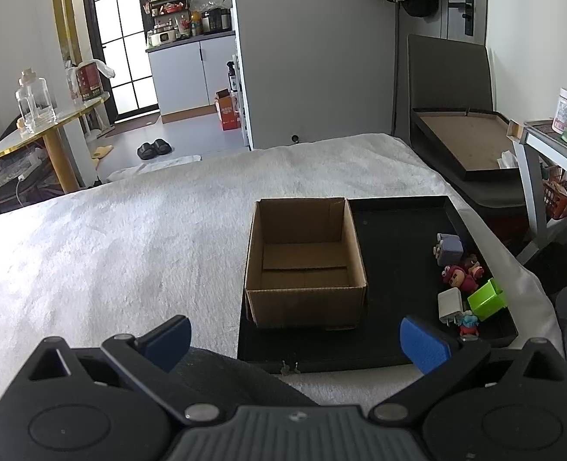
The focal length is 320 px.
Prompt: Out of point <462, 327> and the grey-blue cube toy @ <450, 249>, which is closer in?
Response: point <462, 327>

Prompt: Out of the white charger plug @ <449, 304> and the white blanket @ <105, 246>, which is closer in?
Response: the white charger plug

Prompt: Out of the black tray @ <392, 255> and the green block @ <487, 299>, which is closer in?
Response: the green block

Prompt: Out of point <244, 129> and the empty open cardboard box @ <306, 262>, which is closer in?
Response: the empty open cardboard box @ <306, 262>

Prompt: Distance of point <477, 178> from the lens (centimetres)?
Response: 71.9 centimetres

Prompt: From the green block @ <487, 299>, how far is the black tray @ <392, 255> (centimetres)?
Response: 18.7 centimetres

